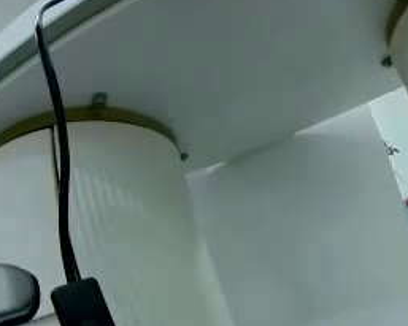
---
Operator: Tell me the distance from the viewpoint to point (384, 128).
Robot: Approximately 282.9 centimeters.
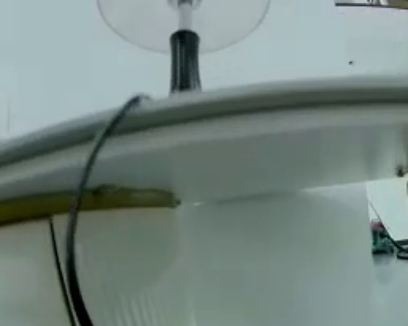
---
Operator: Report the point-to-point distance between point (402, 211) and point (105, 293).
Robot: Just about 369.6 centimeters.
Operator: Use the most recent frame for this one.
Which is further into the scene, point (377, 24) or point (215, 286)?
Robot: That's point (377, 24).
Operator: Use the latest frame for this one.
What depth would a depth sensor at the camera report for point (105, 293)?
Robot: Roughly 26.2 centimeters.
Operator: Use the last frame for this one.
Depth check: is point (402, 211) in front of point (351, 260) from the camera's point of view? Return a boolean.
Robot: false
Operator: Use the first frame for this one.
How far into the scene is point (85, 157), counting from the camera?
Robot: Estimated at 32.0 centimeters.
